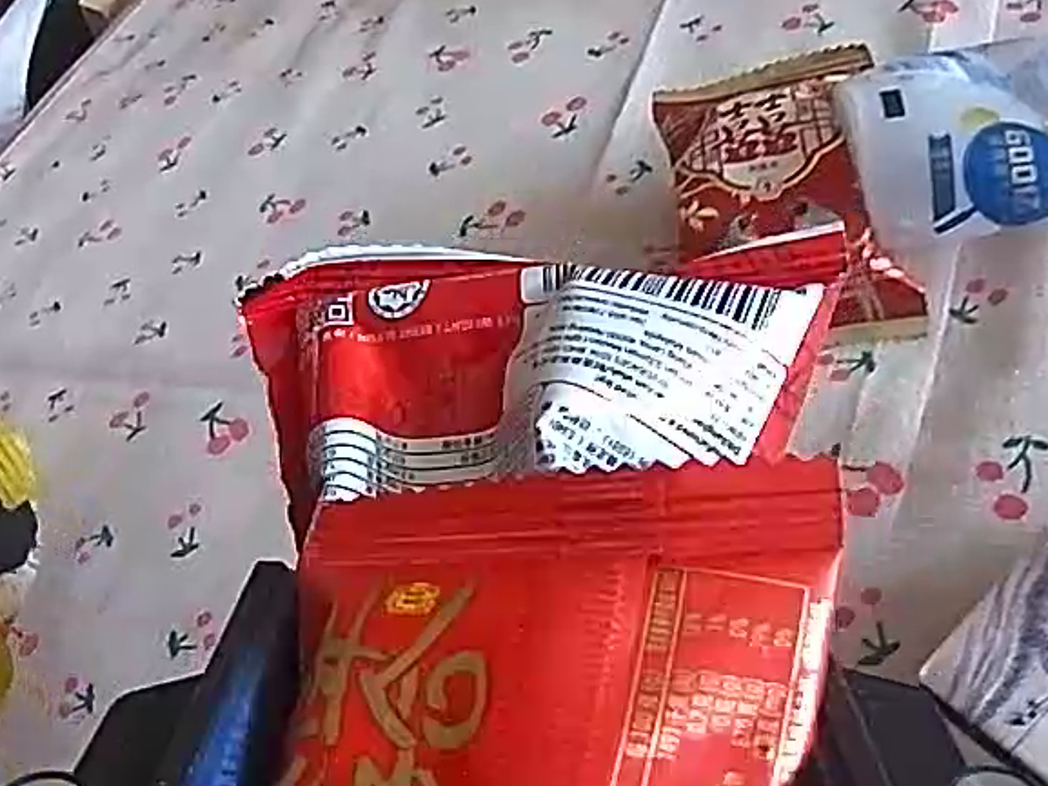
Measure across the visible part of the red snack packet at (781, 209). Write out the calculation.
Physical size ≈ 3.8 cm
Edge pixels: (682, 232), (861, 192)
Apparent size = √((861 - 682)² + (232 - 192)²) = 183 px
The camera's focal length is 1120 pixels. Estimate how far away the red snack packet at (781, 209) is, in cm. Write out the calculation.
Distance from the camera = focal length · physical size / apparent size = 1120 · 3.8 / 183 = 23.3 cm
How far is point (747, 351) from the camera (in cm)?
11.4
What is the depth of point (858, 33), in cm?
29.0
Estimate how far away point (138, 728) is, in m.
0.087
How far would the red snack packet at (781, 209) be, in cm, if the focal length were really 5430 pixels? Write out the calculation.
Distance from the camera = focal length · physical size / apparent size = 5430 · 3.8 / 183 = 112.8 cm
